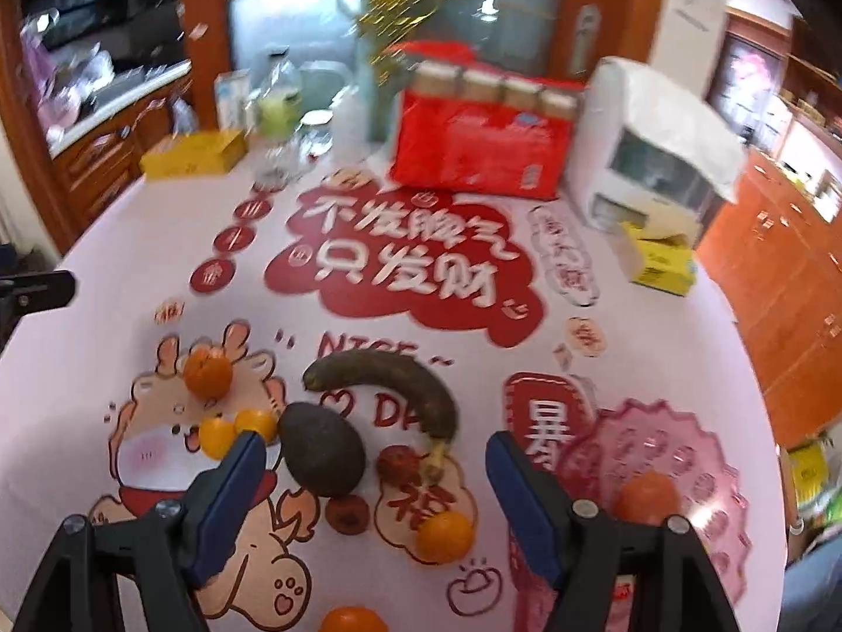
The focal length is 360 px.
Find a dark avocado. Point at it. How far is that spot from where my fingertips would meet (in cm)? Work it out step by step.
Where the fingertips would meet: pixel (378, 438), depth ≈ 12.9 cm
Dark avocado: pixel (323, 449), depth ≈ 22.7 cm
Forward = object depth - fingertip depth = 22.7 - 12.9 = 9.8 cm
Right of the fingertips ≈ -3.5 cm
Down from the fingertips ≈ 3.6 cm
Distance = √(forward² + right² + down²) = √(9.8² + (-3.5)² + 3.6²) = 11.0 cm
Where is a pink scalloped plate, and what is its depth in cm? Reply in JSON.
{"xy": [673, 452], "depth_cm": 23.2}
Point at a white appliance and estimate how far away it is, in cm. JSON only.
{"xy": [649, 159], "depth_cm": 37.3}
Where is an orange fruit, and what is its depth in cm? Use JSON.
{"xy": [648, 497], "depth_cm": 19.7}
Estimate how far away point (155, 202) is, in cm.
47.5
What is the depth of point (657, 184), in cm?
39.8
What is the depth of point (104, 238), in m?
0.422
